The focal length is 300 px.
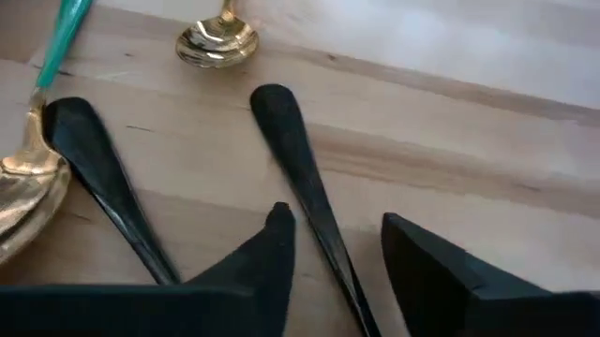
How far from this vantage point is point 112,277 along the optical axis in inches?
3.86

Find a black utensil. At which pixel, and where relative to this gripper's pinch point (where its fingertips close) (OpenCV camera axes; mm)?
(299, 168), offset (-11, -20, 13)

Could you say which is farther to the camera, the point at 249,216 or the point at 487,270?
the point at 249,216

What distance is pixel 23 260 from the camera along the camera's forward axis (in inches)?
3.81

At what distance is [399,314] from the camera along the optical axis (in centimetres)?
7.5

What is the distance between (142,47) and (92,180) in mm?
66

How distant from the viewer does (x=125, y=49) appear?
0.133 meters

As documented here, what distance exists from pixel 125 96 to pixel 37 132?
3.2 centimetres

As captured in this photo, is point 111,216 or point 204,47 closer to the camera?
point 111,216

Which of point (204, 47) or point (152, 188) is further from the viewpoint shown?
point (204, 47)

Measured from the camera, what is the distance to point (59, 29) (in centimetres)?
13.0

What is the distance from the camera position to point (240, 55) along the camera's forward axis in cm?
13.6

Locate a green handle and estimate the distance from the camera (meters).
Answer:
(62, 35), 0.129 meters

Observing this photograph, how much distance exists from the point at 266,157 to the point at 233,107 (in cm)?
2.8

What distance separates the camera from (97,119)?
0.115 meters

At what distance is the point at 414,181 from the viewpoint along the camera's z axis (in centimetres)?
12.8

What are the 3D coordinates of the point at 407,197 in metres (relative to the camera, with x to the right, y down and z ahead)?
(0.043, 0.011, 0.125)

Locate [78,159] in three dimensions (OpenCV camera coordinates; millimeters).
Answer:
(-81, -4, 108)

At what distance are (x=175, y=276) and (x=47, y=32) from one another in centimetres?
12.3
